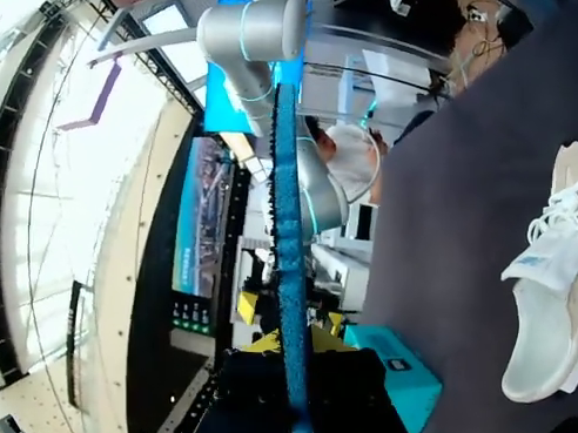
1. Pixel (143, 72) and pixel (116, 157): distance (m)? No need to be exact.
Pixel (143, 72) and pixel (116, 157) sit about 1.8 meters from each other.
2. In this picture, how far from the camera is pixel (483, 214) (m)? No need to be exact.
Pixel (483, 214) sits 0.4 meters from the camera.
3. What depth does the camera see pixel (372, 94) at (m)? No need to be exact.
The image puts pixel (372, 94) at a depth of 2.6 meters.
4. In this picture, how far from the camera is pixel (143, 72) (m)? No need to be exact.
The image puts pixel (143, 72) at a depth of 3.8 meters.
